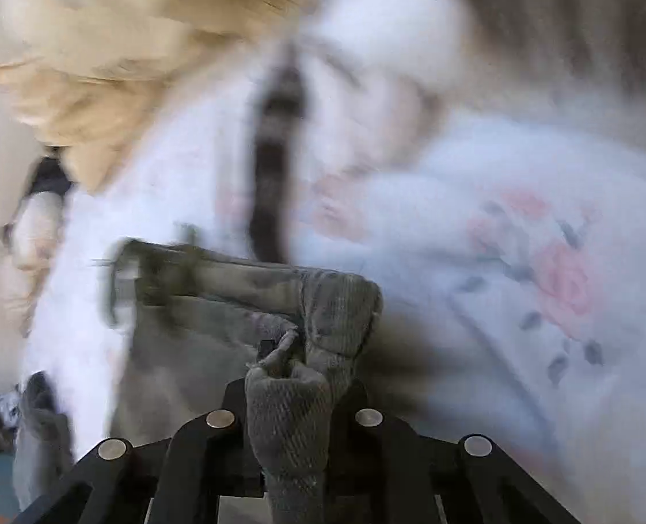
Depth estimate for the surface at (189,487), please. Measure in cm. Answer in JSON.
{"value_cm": 5.2}
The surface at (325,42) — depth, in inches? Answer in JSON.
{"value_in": 7.4}
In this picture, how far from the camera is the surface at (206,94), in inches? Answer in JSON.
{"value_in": 11.5}
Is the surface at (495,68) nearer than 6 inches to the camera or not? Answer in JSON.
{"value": true}
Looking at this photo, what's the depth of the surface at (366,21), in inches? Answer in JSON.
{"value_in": 6.6}
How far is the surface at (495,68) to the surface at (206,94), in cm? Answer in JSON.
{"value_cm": 26.4}
